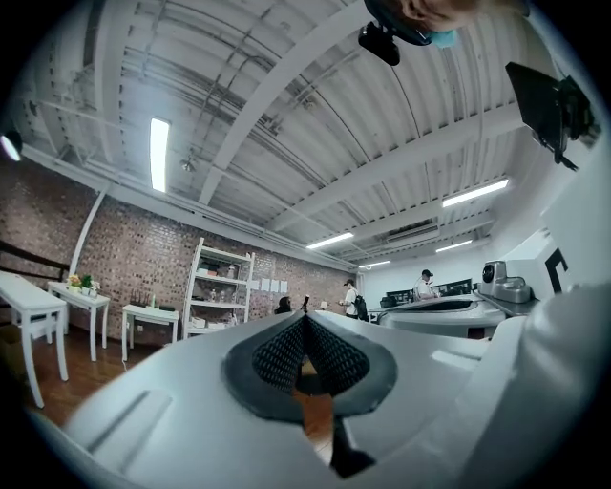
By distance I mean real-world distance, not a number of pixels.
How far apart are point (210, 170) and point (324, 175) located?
5.418 ft

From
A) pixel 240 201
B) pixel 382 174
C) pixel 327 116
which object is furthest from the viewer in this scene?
pixel 240 201

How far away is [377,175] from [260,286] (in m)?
3.227

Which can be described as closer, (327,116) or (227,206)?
(327,116)

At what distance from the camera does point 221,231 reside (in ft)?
9.427

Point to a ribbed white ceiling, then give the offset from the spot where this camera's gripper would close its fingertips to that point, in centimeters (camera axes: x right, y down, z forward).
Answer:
[287, 115], offset (-20.2, -146.7, 119.4)

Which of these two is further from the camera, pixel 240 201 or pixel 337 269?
pixel 337 269

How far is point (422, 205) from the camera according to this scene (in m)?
2.643

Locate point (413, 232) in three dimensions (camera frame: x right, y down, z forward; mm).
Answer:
(2944, -245, 3385)

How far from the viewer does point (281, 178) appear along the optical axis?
2241 mm

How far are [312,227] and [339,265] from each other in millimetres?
2783

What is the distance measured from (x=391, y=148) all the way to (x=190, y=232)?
3.728 m

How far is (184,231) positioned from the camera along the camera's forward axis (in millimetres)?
2351

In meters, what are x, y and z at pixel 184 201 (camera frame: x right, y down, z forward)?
(-2.080, -0.701, 2.026)

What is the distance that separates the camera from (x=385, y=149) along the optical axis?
1.639 metres

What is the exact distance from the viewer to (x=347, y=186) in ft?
6.810

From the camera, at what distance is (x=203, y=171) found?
1.974 m

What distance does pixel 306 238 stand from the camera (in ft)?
14.523
